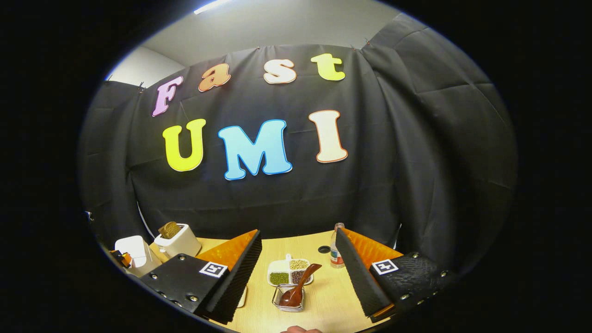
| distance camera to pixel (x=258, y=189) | 0.722 m |
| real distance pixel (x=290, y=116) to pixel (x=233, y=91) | 0.379 m |
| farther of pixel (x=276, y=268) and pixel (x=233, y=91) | Pixel (x=233, y=91) |
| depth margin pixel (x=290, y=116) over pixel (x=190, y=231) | 0.215 m |
